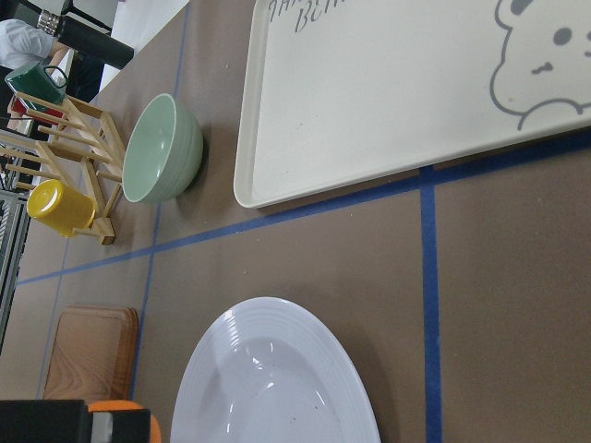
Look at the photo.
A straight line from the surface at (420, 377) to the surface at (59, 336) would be 671 millimeters long.
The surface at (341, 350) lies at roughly 254 millimeters from the camera.
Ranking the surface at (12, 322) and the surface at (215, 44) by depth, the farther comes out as the surface at (12, 322).
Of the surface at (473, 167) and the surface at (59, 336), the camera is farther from the surface at (59, 336).
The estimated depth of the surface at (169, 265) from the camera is 518 millimeters.
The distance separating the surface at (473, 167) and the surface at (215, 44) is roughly 419 millimeters.
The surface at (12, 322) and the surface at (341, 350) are 1096 millimeters apart.
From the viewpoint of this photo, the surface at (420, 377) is 252 millimeters away.
